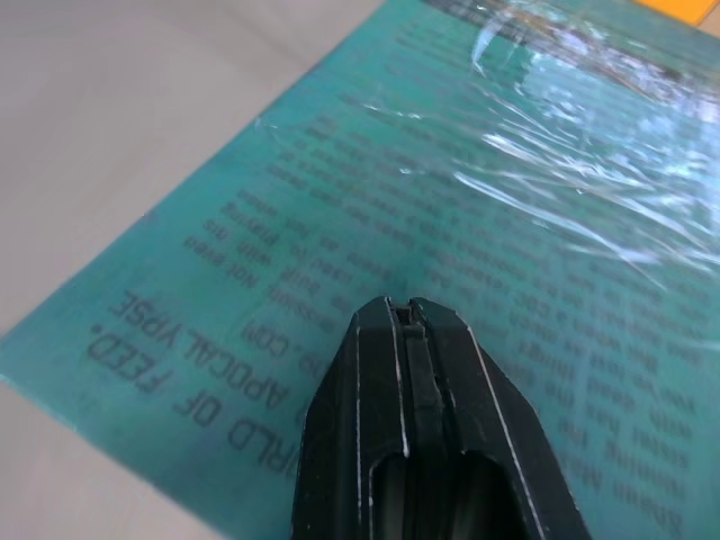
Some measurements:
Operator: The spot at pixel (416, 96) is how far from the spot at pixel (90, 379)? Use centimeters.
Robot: 12.0 centimeters
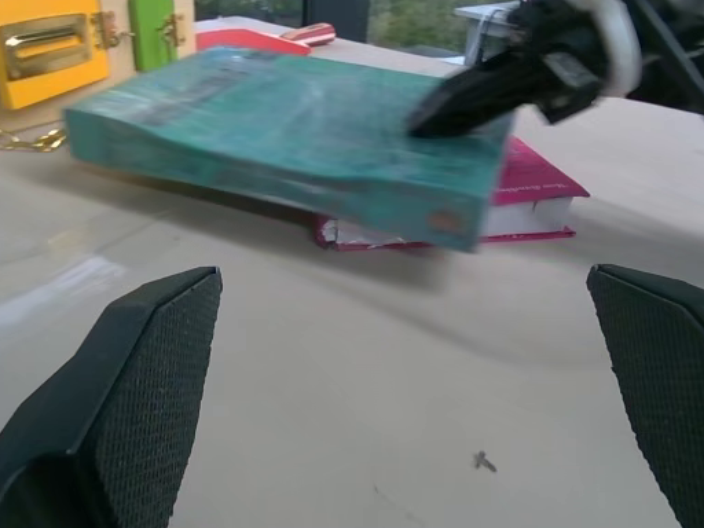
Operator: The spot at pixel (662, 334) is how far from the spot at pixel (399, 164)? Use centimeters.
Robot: 19.8 centimeters
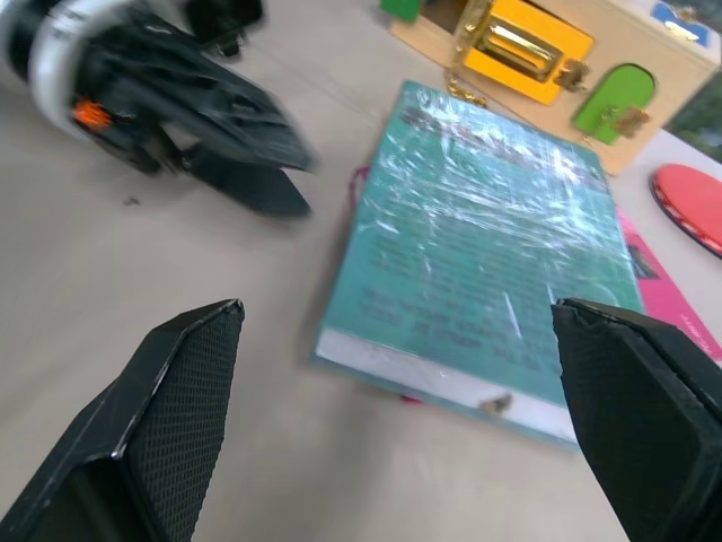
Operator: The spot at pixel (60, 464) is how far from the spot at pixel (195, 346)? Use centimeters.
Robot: 2.6 centimeters
